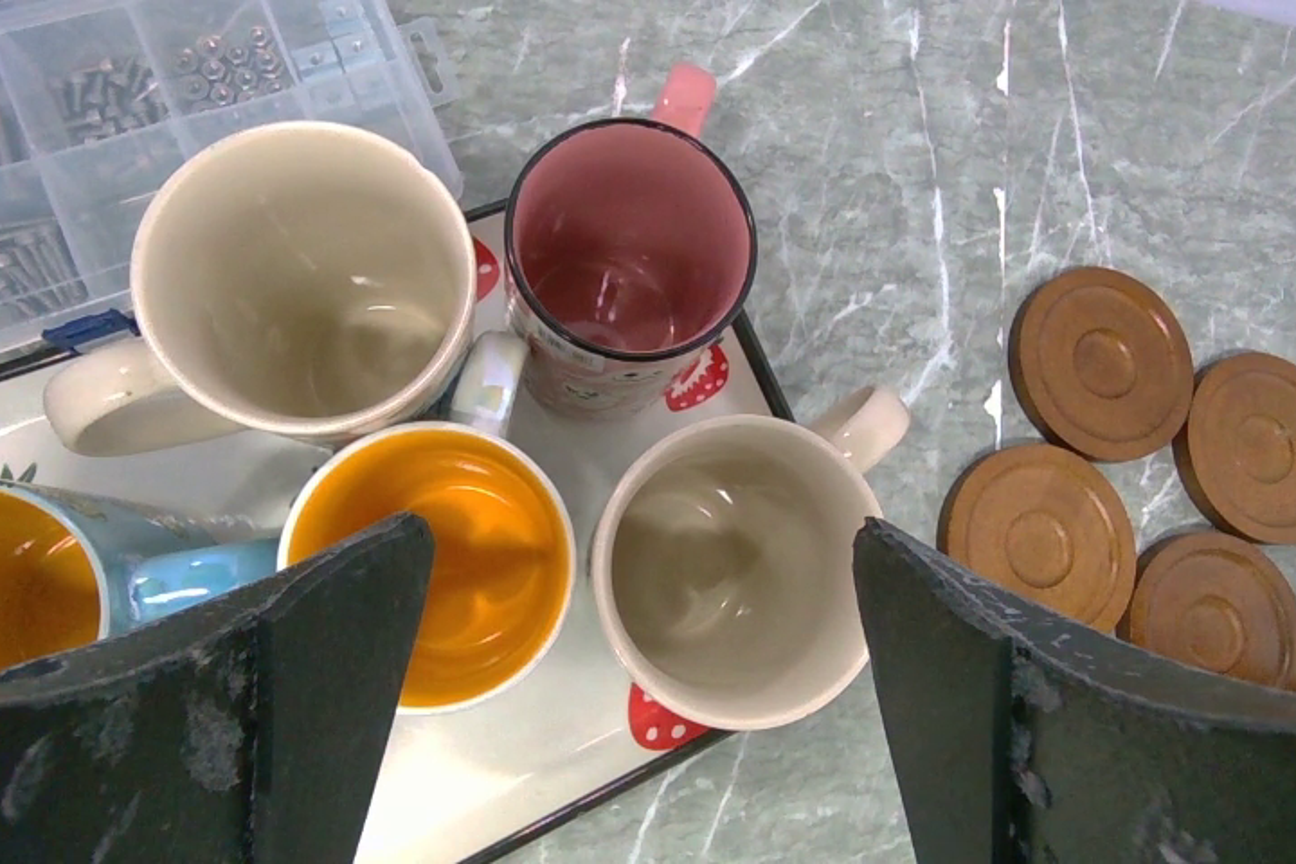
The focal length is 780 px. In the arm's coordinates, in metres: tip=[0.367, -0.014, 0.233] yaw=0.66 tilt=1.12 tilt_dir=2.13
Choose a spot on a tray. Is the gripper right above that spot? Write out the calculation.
Tray: at (499, 769)
Going straight down, the gripper lands at: (592, 554)
Gap right in the picture ≈ -0.022 m
Gap up in the picture ≈ -0.084 m
Picture right, in the arm's axes = (cos(yaw), sin(yaw)) = (cos(0.66), sin(0.66)) = (0.790, 0.613)
Picture up, in the arm's axes = (-sin(yaw), cos(yaw)) = (-0.613, 0.790)
Move = gap right × picture right + gap up × picture up = -0.022 × (0.790, 0.613) + (-0.084) × (-0.613, 0.790) = (0.034, -0.080) m
Target = tip + move = (0.367, -0.014) + (0.034, -0.080) = (0.401, -0.094) m
Length of the move = √(0.034² + (-0.080)²) = 0.087 m
Lined up (within 0.02 m)? 0.087 ≥ 0.02, so no
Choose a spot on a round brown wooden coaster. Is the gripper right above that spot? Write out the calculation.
Round brown wooden coaster: at (1034, 530)
Going straight down, the gripper lands at: (592, 554)
Gap right in the picture ≈ 0.242 m
Gap up in the picture ≈ 0.028 m
Picture right, in the arm's axes = (cos(yaw), sin(yaw)) = (cos(0.66), sin(0.66)) = (0.790, 0.613)
Picture up, in the arm's axes = (-sin(yaw), cos(yaw)) = (-0.613, 0.790)
Move = gap right × picture right + gap up × picture up = 0.242 × (0.790, 0.613) + 0.028 × (-0.613, 0.790) = (0.174, 0.170) m
Target = tip + move = (0.367, -0.014) + (0.174, 0.170) = (0.541, 0.156) m
Length of the move = √(0.174² + 0.170²) = 0.243 m
Lined up (within 0.02 m)? 0.243 ≥ 0.02, so no
